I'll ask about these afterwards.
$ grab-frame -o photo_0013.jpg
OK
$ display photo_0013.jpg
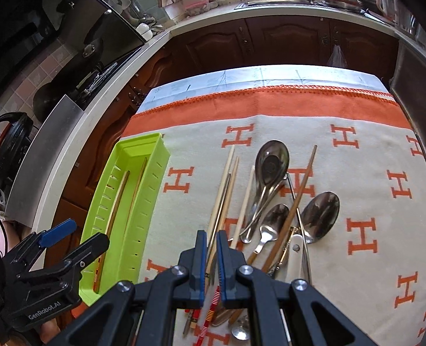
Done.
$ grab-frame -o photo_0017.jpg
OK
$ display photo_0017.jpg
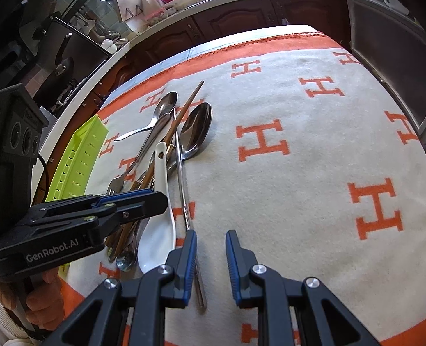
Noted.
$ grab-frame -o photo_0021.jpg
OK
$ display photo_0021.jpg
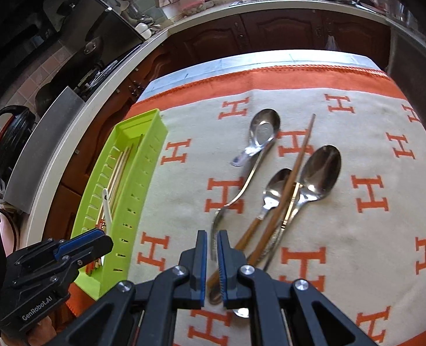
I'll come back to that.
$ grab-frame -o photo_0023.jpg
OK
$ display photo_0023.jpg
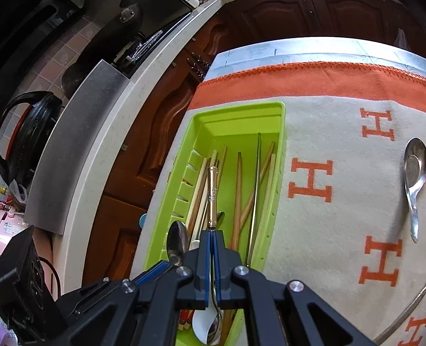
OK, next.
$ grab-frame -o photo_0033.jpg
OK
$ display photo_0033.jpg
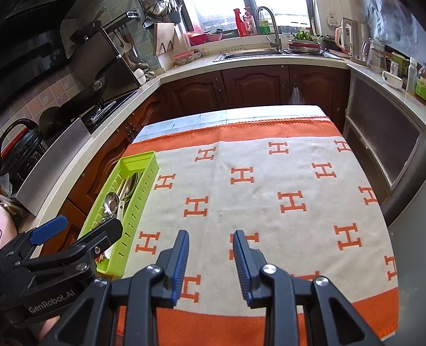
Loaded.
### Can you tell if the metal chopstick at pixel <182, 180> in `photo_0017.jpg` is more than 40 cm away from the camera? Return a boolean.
false

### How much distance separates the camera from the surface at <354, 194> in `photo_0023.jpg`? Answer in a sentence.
I'd say 13.1 cm.

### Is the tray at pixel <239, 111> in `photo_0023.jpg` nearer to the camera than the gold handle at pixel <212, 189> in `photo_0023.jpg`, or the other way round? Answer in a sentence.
The gold handle is closest.

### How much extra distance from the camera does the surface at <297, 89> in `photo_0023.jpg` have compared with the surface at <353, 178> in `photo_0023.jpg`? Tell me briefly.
By about 7.7 cm.

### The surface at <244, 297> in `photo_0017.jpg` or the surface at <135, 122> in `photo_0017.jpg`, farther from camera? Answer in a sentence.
The surface at <135, 122> in `photo_0017.jpg` is the more distant one.

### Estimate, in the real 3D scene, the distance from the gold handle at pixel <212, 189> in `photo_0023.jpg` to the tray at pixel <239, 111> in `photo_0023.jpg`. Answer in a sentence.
The distance is about 10.6 cm.

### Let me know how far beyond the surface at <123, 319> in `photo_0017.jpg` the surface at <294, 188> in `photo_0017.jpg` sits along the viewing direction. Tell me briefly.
7.5 cm behind.

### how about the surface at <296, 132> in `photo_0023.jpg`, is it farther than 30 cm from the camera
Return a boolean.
false

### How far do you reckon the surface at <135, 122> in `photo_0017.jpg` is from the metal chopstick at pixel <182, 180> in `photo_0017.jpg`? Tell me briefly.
Estimated: 18.5 cm.

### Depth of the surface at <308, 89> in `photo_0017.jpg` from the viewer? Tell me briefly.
Around 17.1 cm.

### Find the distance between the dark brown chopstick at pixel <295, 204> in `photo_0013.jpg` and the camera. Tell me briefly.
Depth: 18.2 cm.

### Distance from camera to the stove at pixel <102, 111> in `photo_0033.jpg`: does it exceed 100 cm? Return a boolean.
false

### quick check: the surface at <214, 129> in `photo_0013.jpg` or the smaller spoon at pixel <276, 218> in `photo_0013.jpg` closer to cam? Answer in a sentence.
The closer one is the smaller spoon at pixel <276, 218> in `photo_0013.jpg`.

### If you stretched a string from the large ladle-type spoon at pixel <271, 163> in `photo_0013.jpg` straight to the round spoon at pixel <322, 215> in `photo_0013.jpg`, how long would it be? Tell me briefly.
Looks like 8.7 cm.

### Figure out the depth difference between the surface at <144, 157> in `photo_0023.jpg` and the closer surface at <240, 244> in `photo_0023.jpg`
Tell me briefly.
18.3 cm more distance.

